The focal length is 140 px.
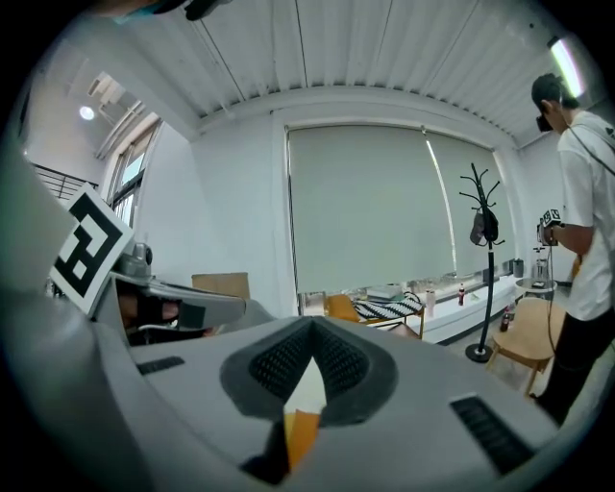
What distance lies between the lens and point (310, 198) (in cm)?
129.5

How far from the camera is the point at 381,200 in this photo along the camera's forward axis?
1.26 m

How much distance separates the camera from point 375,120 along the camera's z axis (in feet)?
4.01

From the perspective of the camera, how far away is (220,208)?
1172mm

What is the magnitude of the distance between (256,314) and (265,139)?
1.60 meters

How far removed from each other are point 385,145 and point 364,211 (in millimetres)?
824

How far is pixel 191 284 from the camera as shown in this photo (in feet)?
3.77

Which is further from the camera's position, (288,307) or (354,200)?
(354,200)

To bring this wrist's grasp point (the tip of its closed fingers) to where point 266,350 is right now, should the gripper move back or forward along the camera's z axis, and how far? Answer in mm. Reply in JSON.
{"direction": "back", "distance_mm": 47}

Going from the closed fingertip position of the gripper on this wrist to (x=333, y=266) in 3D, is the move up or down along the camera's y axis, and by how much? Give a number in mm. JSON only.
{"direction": "down", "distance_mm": 126}

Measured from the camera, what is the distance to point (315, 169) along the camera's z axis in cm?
130.0

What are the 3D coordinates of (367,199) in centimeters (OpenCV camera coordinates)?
(50.6, -44.3, 126.4)

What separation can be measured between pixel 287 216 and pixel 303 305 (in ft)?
2.94

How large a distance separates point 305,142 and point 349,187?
685 millimetres

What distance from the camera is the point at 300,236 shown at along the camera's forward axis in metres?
1.29

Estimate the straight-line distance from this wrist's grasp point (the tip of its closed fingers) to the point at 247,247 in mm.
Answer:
1174

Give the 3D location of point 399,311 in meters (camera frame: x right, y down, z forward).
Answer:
(0.501, 0.381, 0.728)

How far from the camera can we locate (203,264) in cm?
115.5

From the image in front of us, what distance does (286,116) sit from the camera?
1188 millimetres

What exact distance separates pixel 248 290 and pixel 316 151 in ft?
4.80

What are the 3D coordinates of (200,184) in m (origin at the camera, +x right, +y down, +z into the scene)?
(-1.170, -0.639, 1.198)

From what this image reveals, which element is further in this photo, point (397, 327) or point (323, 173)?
point (323, 173)

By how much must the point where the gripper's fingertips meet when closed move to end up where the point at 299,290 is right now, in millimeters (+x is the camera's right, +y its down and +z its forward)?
(-122, 350, 1174)

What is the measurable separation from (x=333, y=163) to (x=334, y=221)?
1.925ft

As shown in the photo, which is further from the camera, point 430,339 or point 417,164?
point 417,164
